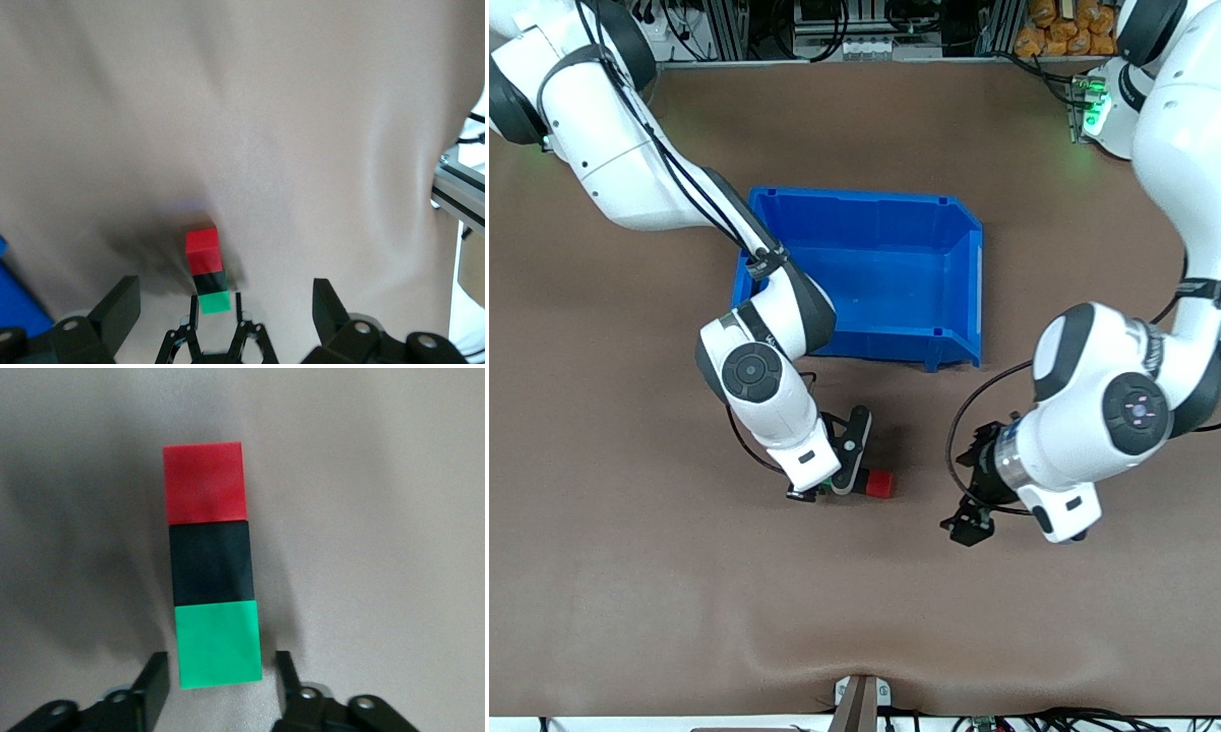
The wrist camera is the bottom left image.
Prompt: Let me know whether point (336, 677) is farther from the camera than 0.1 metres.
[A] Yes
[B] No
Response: [A]

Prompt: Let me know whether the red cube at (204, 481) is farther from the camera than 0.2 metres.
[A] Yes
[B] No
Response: [B]

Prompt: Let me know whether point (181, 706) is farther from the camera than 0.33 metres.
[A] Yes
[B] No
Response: [B]

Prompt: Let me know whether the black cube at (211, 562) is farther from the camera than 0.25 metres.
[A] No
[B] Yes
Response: [A]

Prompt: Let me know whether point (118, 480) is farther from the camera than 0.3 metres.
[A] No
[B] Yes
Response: [A]

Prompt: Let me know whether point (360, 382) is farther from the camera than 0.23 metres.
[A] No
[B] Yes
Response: [A]

